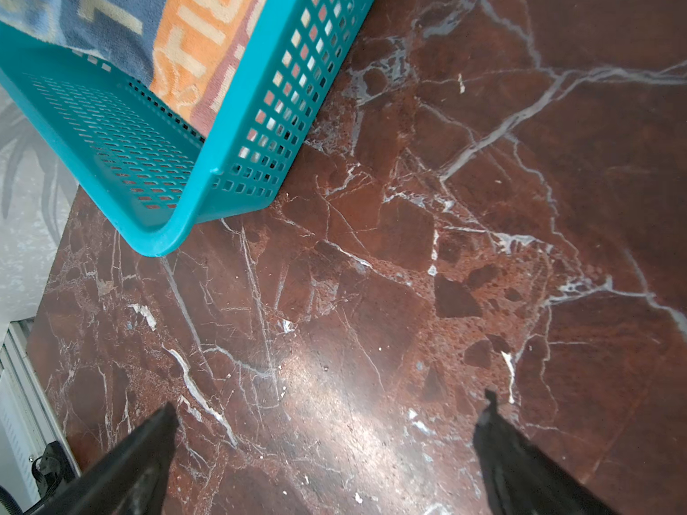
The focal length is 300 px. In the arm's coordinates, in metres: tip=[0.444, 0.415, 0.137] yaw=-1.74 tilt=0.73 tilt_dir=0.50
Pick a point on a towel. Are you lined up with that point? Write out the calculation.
Towel: at (173, 33)
Spot straight below the gripper: (406, 344)
Gap right in the picture ≈ -0.177 m
Gap up in the picture ≈ 0.237 m
Picture right, in the arm's axes = (cos(yaw), sin(yaw)) = (cos(-1.74), sin(-1.74)) = (-0.168, -0.986)
Picture up, in the arm's axes = (-sin(yaw), cos(yaw)) = (0.986, -0.168)
Move = gap right × picture right + gap up × picture up = -0.177 × (-0.168, -0.986) + 0.237 × (0.986, -0.168) = (0.263, 0.135) m
Goal = tip + move = (0.444, 0.415) + (0.263, 0.135) = (0.707, 0.550) m
Distance to move = √(0.263² + 0.135²) = 0.296 m
Lined up (within 0.02 m)? 0.296 ≥ 0.02, so no
